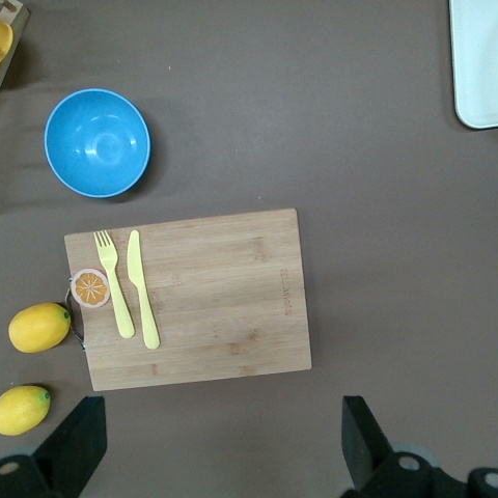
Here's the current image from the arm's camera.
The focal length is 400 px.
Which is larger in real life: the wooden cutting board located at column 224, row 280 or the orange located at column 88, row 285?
wooden cutting board

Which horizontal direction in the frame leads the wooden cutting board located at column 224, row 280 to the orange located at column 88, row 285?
left

